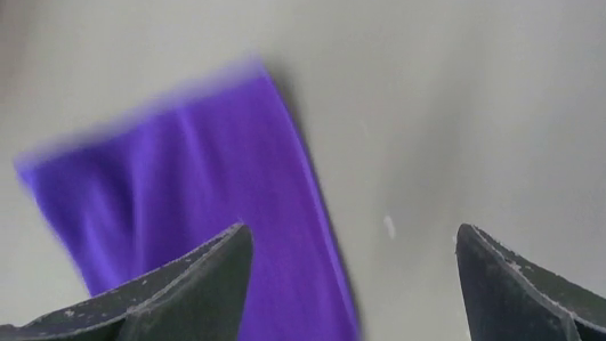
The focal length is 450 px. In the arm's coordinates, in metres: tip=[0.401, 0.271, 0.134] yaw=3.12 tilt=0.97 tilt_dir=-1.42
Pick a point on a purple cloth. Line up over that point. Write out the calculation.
Purple cloth: at (130, 199)
Spot straight below the gripper: (404, 224)
Offset right in the picture: about -0.178 m
Offset up in the picture: about 0.014 m
Picture right, in the arm's axes = (cos(yaw), sin(yaw)) = (cos(3.12), sin(3.12)) = (-1.000, 0.022)
Picture up, in the arm's axes = (-sin(yaw), cos(yaw)) = (-0.022, -1.000)
Move = offset right * picture right + offset up * picture up = -0.178 * (-1.000, 0.022) + 0.014 * (-0.022, -1.000) = (0.178, -0.018) m
Goal = tip + move = (0.401, 0.271) + (0.178, -0.018) = (0.579, 0.253) m
Distance to move = sqrt(0.178^2 + (-0.018)^2) = 0.179 m
Lined up already (within 0.02 m)? 0.179 >= 0.02, so no
